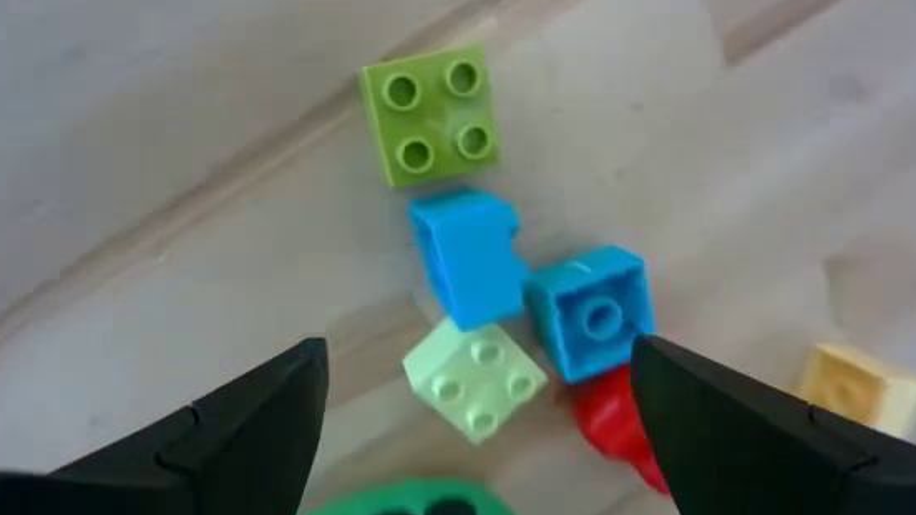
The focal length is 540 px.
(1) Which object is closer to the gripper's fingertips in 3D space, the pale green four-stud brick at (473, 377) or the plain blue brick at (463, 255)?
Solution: plain blue brick
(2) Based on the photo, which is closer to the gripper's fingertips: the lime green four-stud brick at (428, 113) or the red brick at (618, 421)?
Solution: lime green four-stud brick
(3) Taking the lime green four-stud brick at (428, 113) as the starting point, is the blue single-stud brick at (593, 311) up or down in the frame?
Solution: down
